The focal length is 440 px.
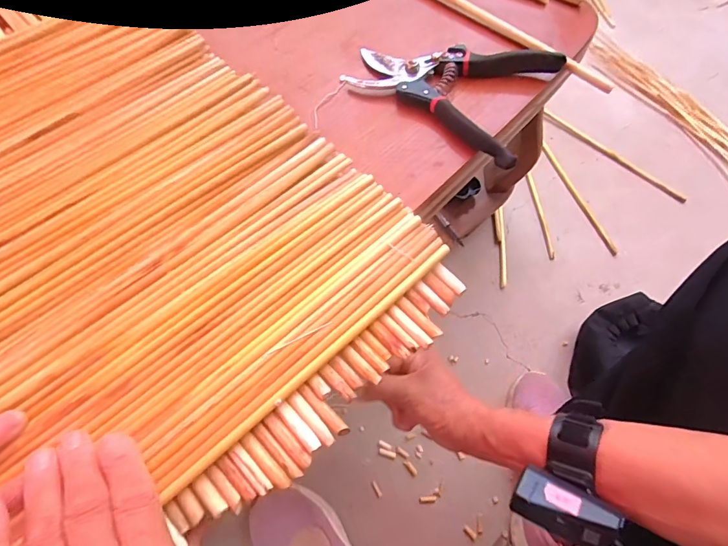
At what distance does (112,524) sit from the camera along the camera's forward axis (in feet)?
0.760

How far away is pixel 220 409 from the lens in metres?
0.283

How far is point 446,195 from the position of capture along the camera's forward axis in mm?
382

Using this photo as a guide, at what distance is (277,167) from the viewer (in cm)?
36.2

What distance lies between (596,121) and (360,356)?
3.026ft

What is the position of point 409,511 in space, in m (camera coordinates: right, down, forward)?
(0.065, 0.328, 0.599)

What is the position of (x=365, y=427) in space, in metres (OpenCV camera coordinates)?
(0.006, 0.229, 0.653)

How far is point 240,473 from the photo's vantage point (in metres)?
0.271

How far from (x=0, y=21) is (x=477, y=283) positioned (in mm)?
675

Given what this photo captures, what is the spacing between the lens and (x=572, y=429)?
326mm

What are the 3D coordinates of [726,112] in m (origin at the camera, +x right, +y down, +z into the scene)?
(0.997, -0.440, 1.116)

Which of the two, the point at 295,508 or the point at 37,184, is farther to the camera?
the point at 295,508

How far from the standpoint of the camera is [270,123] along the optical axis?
0.375 m

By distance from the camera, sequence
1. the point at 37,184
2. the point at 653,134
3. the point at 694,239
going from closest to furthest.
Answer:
the point at 37,184 < the point at 694,239 < the point at 653,134

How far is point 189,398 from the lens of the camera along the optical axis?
287 millimetres

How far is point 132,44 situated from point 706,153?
1.073m

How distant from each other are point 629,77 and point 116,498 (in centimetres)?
120.8

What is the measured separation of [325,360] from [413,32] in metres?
0.367

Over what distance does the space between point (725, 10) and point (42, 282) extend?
1585mm

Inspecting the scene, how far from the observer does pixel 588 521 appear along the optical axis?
0.284 m

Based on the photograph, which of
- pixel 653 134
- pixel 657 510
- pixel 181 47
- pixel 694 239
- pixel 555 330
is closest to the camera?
pixel 657 510

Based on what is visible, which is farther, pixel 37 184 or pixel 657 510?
pixel 37 184

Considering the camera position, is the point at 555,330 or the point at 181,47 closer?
the point at 181,47
